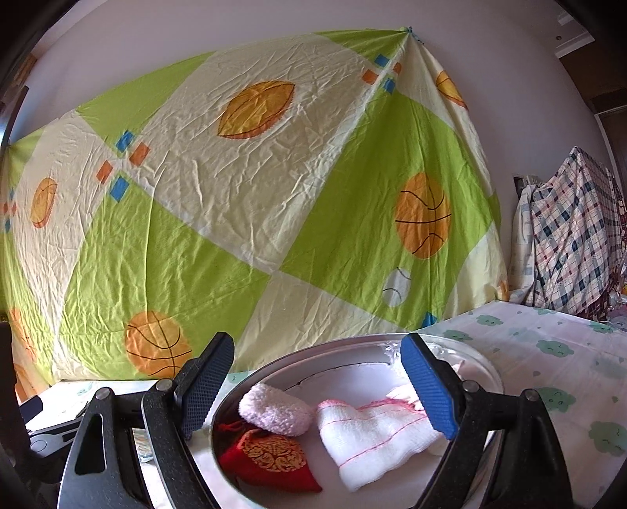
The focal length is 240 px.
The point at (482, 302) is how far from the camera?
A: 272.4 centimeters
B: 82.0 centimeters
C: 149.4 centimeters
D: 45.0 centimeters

D

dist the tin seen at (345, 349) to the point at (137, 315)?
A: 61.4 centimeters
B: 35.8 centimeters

B

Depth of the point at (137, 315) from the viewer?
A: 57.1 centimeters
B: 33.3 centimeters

B

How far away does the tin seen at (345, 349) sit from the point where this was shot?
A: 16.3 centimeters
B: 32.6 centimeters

B

